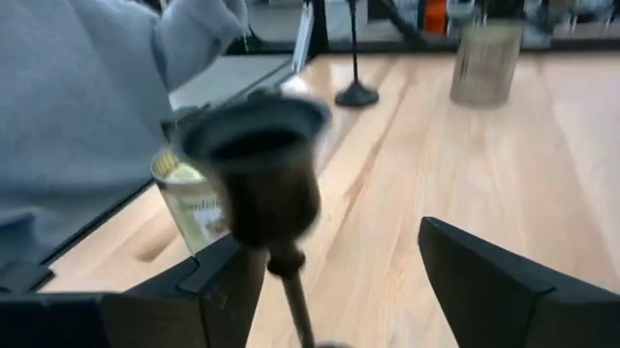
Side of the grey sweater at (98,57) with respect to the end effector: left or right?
left
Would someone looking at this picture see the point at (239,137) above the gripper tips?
yes
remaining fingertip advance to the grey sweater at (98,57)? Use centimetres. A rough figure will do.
about 31 centimetres
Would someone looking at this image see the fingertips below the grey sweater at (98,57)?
yes
